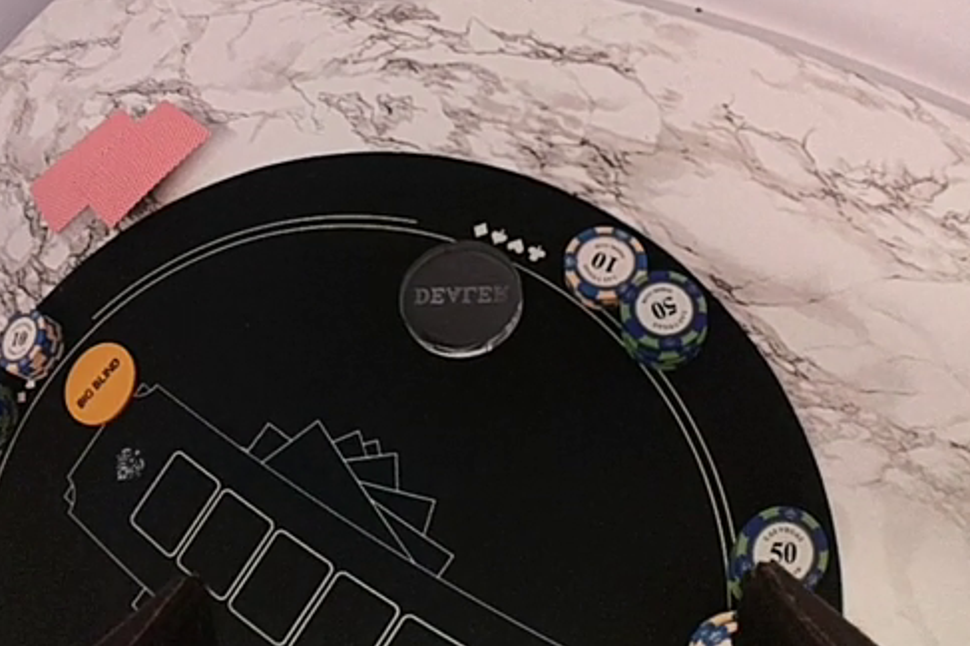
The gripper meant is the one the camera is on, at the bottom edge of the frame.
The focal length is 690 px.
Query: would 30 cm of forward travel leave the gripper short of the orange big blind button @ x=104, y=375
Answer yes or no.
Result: no
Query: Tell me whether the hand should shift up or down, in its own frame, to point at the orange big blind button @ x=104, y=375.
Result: down
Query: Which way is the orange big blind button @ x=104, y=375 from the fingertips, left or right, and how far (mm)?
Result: 203 mm left
